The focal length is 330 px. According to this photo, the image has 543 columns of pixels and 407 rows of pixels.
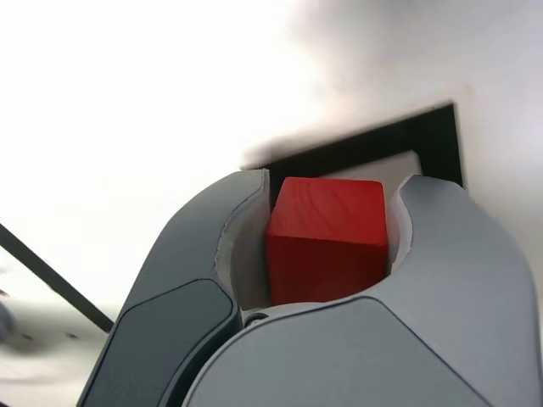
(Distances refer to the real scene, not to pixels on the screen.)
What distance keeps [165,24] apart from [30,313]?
27.8 centimetres

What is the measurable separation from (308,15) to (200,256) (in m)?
0.095

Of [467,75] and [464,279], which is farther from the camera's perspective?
[467,75]

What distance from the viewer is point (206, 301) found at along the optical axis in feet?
0.233

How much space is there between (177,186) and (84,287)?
13.4 centimetres

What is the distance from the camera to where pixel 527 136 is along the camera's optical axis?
0.137 meters

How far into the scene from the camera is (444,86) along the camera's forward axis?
0.423 feet

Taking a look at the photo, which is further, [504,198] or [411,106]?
[504,198]

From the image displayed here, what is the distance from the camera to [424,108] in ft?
0.443

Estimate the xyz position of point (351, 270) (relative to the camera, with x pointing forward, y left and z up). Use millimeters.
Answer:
(106, -27, -21)

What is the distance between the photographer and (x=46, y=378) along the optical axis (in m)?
0.366

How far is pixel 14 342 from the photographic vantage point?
1.053 feet

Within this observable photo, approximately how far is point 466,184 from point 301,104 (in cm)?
8.6

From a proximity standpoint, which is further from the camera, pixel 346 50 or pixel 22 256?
pixel 22 256

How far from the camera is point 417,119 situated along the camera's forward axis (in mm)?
138

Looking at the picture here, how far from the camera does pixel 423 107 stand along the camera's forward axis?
0.135 m

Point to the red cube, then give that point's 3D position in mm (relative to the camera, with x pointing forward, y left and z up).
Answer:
[327, 237], at (103, -18, -11)

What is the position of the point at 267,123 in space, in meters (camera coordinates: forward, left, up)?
(0.148, 0.001, 0.036)
